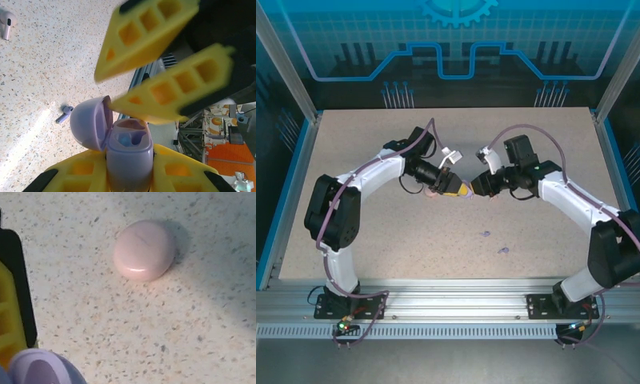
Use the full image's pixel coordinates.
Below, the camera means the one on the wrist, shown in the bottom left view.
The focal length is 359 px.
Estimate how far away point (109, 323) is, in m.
0.284
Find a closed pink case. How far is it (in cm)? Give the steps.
Position in the image: (144, 250)
Opposite edges: (114, 250), (177, 250)
Apparent span = 177 − 114 = 63 px
Actual span ≈ 4.8 cm
Depth = focal length × actual span ÷ apparent span = 359 × 4.8 ÷ 63 = 27.4 cm
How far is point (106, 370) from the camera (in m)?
0.273
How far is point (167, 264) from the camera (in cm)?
26.5
